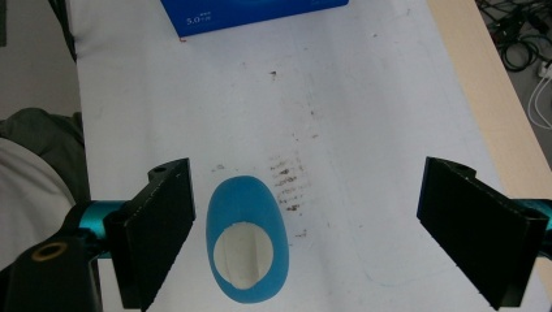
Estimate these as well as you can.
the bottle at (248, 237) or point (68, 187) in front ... The bottle at (248, 237).
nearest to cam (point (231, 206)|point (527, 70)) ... Point (231, 206).
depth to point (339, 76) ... 38.3 centimetres.
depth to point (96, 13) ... 39.5 centimetres.
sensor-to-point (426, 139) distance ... 36.7 centimetres.
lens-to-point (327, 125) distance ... 36.9 centimetres.
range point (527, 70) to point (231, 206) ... 145.5 centimetres.
